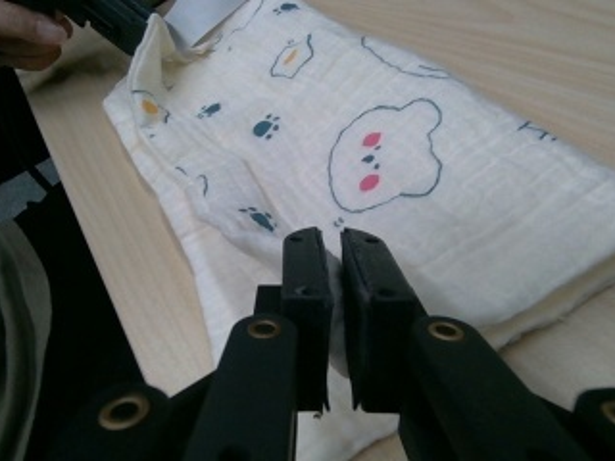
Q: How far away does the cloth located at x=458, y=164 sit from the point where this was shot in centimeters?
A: 14.5
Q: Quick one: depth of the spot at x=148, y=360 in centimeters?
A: 15.9
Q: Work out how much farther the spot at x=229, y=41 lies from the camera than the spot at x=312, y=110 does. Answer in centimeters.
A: 6.4
